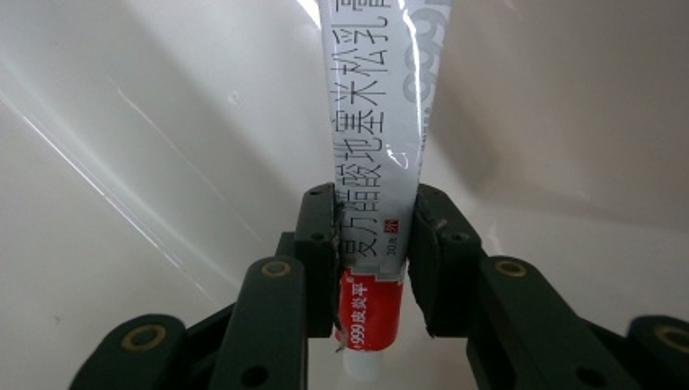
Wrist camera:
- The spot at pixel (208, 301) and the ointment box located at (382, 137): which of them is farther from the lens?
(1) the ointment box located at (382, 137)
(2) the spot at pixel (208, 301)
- (2)
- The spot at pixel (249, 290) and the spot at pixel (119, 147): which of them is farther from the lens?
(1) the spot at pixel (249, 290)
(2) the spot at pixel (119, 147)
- (2)
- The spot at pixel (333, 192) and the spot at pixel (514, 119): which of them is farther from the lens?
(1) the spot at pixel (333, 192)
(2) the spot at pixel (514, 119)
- (2)
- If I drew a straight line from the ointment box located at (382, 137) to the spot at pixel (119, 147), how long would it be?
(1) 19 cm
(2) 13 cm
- (2)
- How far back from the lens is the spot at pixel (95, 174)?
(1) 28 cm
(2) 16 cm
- (2)
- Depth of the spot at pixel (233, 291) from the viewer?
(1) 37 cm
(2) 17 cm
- (2)
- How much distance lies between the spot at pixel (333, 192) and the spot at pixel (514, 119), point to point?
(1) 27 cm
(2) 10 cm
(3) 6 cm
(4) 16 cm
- (2)
